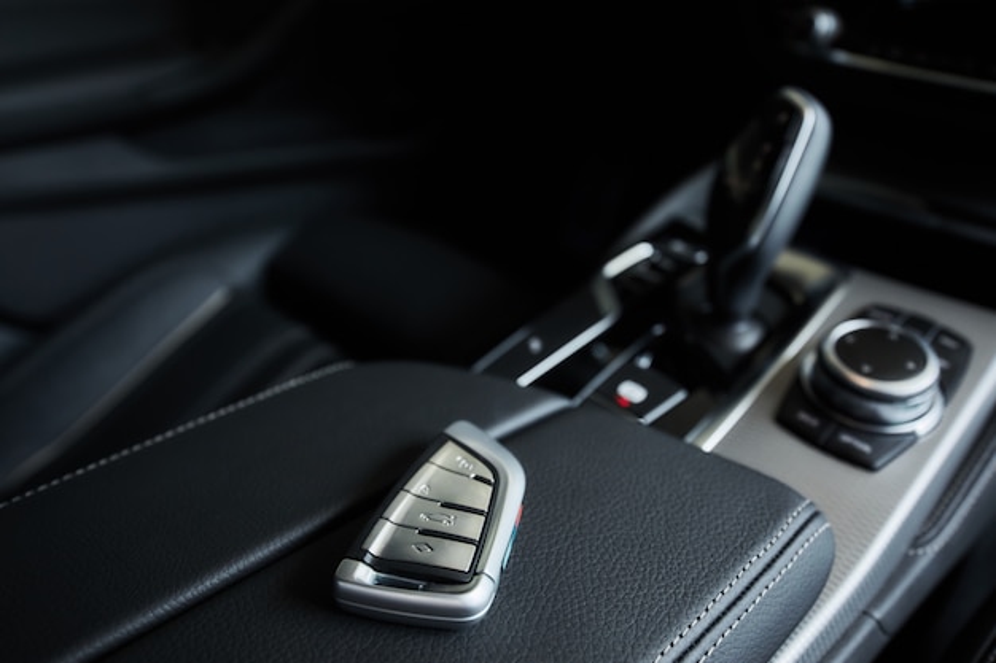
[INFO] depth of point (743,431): 56.6 cm
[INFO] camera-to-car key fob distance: 43.4 cm
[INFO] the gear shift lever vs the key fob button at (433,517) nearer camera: The key fob button
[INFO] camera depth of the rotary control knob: 55.0 cm
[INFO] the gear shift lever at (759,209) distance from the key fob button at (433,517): 21.6 cm
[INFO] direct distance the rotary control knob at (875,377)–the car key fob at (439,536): 20.8 cm
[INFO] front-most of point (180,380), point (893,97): Point (893,97)
